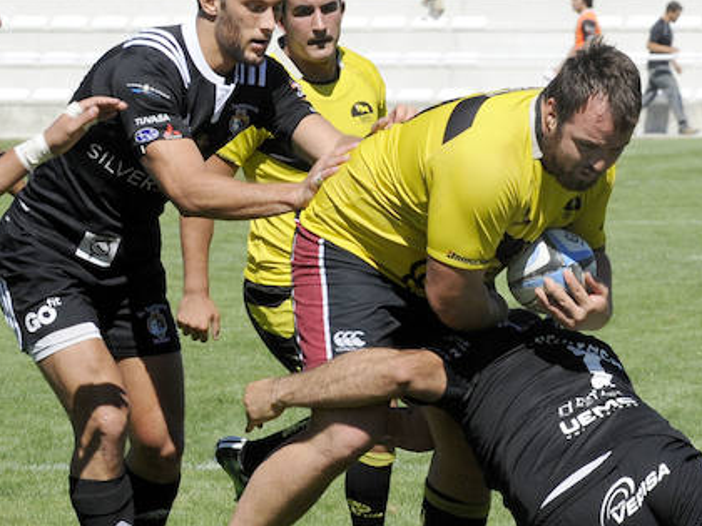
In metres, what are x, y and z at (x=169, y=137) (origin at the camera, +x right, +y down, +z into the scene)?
(-0.57, -0.40, 12.47)

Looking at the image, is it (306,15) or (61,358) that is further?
(306,15)

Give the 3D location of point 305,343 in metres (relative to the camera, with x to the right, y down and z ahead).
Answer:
(-0.15, 0.26, 12.55)

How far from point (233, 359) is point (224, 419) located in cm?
447

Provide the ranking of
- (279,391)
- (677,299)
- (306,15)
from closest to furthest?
(279,391)
(306,15)
(677,299)

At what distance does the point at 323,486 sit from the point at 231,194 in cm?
96

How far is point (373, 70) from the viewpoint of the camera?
17.5 meters

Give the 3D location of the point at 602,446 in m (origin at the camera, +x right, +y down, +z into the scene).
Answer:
(0.76, 0.55, 11.78)

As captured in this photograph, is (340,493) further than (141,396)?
Yes

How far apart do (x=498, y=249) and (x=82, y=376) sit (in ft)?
5.61

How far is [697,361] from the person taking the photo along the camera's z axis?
2602 centimetres

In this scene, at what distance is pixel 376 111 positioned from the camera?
17162 mm

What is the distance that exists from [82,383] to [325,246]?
96 cm

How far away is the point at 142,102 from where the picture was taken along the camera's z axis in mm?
12512

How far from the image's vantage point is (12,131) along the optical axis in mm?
71015

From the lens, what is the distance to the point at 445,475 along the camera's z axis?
12980mm

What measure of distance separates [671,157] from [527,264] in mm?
46273

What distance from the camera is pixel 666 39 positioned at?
69.7 meters

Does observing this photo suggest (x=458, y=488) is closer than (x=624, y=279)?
Yes

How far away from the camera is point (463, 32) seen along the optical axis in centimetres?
7787

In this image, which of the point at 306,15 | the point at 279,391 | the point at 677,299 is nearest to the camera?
the point at 279,391

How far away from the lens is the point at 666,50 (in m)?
69.5

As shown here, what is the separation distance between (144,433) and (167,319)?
42 cm
